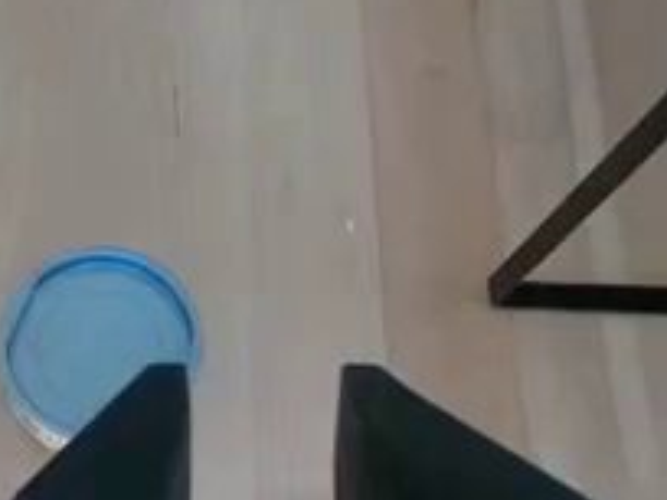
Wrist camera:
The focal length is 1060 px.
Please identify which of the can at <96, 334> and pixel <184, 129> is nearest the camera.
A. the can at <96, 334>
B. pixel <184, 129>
A.
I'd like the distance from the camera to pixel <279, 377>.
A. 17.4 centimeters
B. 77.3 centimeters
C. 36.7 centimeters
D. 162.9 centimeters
C.
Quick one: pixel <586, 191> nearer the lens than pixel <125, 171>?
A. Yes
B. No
A.
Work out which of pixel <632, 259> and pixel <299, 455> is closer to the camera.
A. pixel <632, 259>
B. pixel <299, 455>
B.
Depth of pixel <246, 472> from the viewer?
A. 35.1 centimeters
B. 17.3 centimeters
A.
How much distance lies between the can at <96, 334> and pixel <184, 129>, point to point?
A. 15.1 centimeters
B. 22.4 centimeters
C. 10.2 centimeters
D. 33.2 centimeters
C.
